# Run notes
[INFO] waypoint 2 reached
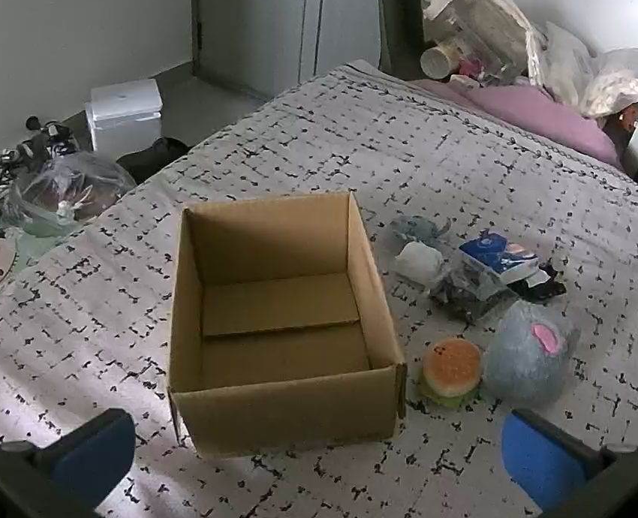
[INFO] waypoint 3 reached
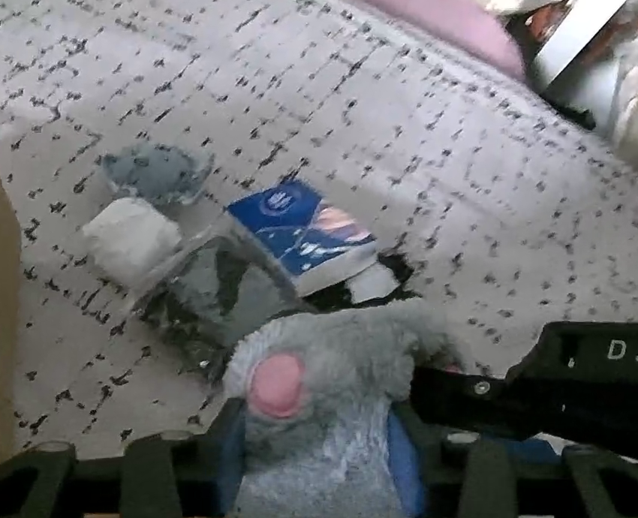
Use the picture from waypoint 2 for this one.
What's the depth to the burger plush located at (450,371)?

43.0 cm

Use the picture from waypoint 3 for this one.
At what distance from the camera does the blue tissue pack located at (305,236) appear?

28.6 cm

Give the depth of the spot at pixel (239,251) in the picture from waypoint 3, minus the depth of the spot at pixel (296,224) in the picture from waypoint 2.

-21.3 cm

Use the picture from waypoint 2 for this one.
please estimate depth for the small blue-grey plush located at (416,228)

58.3 cm

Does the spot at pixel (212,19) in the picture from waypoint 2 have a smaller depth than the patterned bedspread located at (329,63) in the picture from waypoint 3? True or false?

False

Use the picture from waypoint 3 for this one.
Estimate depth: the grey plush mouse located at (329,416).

13.8 cm

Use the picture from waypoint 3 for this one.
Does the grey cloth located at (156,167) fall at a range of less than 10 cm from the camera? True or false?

False

